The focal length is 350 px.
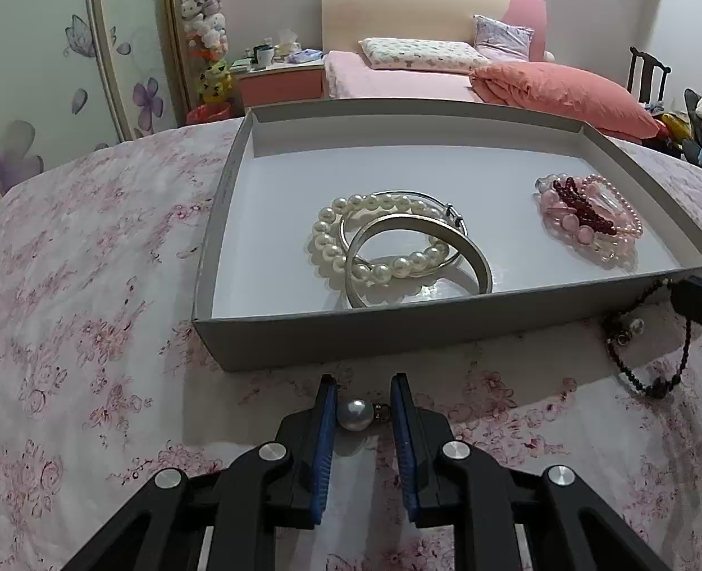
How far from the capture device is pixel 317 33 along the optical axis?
1648mm

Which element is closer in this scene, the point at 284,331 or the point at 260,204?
the point at 284,331

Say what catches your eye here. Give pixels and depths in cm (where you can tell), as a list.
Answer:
- pearl pendant (354, 415): 11.5 cm
- bracelet (641, 372)

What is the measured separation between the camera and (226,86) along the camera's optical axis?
1.626m

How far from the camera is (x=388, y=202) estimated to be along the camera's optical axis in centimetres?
19.3

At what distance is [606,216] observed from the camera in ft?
0.659

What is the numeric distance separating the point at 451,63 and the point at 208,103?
134.2 centimetres

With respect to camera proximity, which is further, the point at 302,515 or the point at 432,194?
the point at 432,194

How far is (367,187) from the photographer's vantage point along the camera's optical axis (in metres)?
0.218

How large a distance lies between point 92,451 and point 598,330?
24.4 centimetres

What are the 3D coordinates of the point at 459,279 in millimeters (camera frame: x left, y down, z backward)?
(-53, -3, -164)

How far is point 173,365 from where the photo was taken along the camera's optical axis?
134 mm

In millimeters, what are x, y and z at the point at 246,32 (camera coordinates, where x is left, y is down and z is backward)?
(629, -1495, -1575)

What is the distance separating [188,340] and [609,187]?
0.985 ft

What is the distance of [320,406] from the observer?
0.326ft

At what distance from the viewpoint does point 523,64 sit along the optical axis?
1028 mm

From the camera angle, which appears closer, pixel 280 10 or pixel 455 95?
pixel 455 95

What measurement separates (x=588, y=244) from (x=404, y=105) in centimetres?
17.9
